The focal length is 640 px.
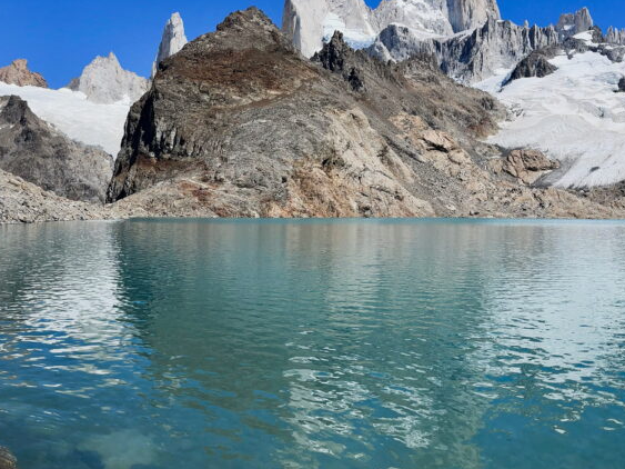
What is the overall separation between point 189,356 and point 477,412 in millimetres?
6929

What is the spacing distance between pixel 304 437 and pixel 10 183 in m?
76.9

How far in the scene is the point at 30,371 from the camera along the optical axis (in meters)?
13.8

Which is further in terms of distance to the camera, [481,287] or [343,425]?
[481,287]

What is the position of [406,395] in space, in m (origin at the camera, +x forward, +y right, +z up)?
(11.68, 1.77, -2.98)

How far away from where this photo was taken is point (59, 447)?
9901 mm

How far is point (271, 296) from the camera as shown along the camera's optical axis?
22710mm

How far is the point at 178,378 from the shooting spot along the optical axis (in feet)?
43.1

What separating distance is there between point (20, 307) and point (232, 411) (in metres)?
12.1

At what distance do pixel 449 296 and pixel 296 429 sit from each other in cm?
1322

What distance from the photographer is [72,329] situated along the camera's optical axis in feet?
58.0

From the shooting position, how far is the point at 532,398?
446 inches

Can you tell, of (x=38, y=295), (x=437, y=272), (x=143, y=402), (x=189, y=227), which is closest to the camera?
(x=143, y=402)

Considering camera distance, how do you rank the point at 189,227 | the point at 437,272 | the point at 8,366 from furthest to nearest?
the point at 189,227, the point at 437,272, the point at 8,366

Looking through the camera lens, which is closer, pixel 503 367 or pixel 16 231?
pixel 503 367

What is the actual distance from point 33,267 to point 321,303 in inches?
607

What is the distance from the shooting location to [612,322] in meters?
17.7

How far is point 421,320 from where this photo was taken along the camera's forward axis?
715 inches

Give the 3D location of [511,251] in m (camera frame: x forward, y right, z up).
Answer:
(41.34, 13.37, -1.18)

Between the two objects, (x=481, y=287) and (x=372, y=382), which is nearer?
(x=372, y=382)

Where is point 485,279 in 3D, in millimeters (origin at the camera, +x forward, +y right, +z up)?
(26859, 7534, -1969)

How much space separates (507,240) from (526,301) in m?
34.2

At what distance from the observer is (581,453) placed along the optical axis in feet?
29.2
